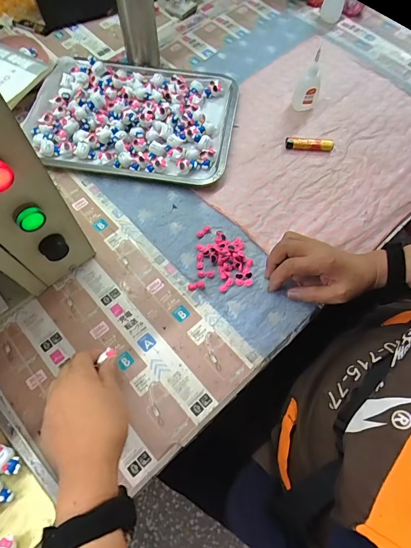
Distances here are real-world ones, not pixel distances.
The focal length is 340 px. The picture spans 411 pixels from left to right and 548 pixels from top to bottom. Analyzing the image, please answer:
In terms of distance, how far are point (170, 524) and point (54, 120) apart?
3.554ft

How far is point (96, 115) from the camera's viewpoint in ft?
1.854

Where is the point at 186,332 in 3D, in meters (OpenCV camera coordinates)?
(-0.026, 0.080, 0.453)

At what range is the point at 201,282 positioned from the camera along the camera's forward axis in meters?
0.477

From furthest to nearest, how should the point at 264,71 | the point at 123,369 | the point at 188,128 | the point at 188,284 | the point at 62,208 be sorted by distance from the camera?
the point at 264,71 → the point at 188,128 → the point at 188,284 → the point at 123,369 → the point at 62,208

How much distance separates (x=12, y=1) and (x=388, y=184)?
2.816ft

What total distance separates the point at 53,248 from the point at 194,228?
8.11 inches

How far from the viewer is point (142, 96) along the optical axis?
587mm

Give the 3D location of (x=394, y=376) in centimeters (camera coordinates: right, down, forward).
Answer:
(17.1, 9.3, 30.3)

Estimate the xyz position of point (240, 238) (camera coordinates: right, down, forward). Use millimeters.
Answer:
(52, -54, 503)

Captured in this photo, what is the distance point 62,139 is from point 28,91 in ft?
0.388

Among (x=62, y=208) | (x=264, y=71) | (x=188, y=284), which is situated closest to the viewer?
(x=62, y=208)

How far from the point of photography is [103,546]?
26.1 cm

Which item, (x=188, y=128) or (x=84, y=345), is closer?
(x=84, y=345)

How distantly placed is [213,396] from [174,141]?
1.315 ft

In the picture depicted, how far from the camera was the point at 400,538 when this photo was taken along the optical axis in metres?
0.216

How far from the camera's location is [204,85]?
0.605 m

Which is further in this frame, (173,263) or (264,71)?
(264,71)

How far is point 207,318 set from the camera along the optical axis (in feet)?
1.518

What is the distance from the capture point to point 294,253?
44.9 cm

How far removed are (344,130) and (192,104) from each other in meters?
0.270

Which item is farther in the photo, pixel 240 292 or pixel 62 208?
pixel 240 292

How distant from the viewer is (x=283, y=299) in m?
0.472
